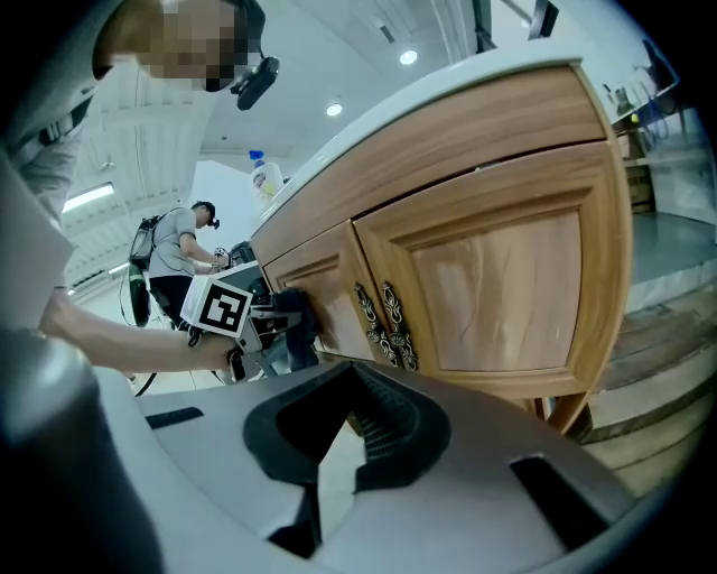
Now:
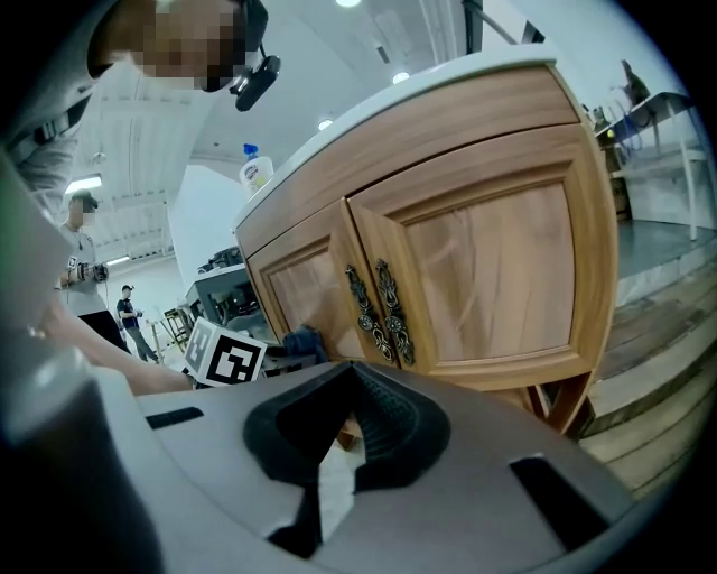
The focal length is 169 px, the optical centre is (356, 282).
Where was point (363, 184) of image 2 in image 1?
[368, 207]
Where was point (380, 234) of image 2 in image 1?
[386, 258]
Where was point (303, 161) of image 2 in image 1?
[307, 179]
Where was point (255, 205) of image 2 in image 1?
[266, 219]
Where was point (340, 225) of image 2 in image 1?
[347, 246]
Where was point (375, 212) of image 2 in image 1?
[381, 237]
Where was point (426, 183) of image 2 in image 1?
[432, 209]
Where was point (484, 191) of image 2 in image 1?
[493, 219]
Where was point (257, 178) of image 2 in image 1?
[265, 186]
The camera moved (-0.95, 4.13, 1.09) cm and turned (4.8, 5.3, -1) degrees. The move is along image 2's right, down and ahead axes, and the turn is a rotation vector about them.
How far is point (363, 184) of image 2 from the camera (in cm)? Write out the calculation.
Match in image 1: (368, 207)
Lens distortion: too large to triangulate
Depth by eye ≈ 17.3 cm
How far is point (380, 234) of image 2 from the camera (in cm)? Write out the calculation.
Match in image 1: (386, 258)
Lens distortion: small
With the camera's turn undone = (386, 258) rotated by (-4.8, -5.3, 1) degrees = (370, 273)
Shift in y = 273 − 234 = 39 px
Pixels from centre = 273 − 282 = -9 px
Depth = (focal length × move down − pixels from centre × move ahead) / shift = (169 × 4.13 − (-9) × 1.09) / 39 = (697.97 − (-9.81)) / 39 = 707.78 / 39 = 18.1 cm
